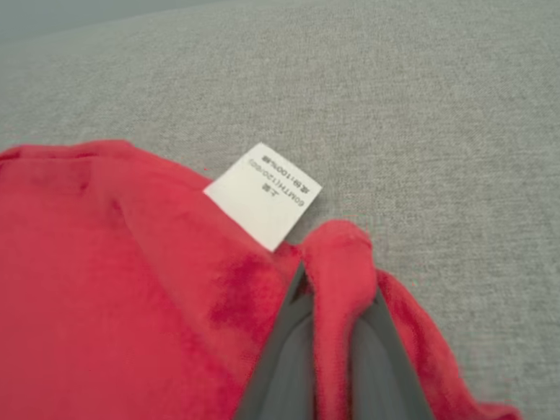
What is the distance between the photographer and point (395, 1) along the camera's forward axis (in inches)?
8.57

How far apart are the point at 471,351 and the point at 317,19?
0.202 metres

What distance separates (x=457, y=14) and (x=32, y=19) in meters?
0.720

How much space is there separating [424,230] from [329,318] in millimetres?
53

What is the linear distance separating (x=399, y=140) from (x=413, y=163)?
0.013 m

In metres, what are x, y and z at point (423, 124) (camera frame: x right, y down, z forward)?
(0.057, -0.034, 0.137)

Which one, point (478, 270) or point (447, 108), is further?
point (447, 108)

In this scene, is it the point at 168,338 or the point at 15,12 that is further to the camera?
the point at 15,12

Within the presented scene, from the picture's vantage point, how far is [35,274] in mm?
129

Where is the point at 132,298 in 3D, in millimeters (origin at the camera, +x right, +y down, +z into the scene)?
(-46, 28, 115)

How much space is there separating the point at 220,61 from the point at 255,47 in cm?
2.2

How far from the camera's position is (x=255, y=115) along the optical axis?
162 mm

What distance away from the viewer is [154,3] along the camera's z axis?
23.40 inches

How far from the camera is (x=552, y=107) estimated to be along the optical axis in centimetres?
12.9

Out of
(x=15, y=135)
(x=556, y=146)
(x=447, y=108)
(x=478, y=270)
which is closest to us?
(x=478, y=270)

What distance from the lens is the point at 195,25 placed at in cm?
25.2

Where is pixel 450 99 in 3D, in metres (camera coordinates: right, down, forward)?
(0.071, -0.046, 0.143)

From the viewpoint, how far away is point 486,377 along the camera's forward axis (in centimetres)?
8.2

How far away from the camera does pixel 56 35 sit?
308 mm

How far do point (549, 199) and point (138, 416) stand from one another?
0.137 metres

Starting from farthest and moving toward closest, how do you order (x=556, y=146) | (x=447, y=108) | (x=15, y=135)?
(x=15, y=135)
(x=447, y=108)
(x=556, y=146)

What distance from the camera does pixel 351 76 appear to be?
0.167 meters
